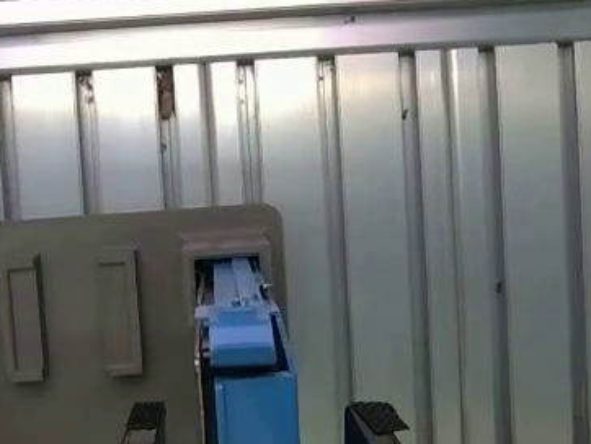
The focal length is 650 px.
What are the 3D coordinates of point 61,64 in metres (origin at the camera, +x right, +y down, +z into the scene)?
(-0.114, -0.077, 0.302)

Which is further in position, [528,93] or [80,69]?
[528,93]

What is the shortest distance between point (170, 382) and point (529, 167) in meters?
0.21

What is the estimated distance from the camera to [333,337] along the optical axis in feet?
1.09

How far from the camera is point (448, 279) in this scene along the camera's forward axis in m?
0.34

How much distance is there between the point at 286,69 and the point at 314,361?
146mm

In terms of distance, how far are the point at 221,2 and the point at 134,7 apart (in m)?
0.04

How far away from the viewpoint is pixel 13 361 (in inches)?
11.64

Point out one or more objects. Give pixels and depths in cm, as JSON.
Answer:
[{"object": "ribbed metal table", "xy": [484, 270], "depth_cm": 33.9}]

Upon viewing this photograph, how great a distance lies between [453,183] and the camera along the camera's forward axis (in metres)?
0.33

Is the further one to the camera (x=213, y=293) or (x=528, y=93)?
(x=528, y=93)

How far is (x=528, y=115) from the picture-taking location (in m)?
0.33

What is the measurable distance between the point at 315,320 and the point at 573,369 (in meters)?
0.13

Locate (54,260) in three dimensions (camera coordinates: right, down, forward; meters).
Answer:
(-0.116, 0.019, 0.302)

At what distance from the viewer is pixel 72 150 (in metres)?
0.31

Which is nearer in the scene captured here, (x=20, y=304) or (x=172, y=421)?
(x=20, y=304)

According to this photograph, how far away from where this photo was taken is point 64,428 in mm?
311

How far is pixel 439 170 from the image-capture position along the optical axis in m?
0.33
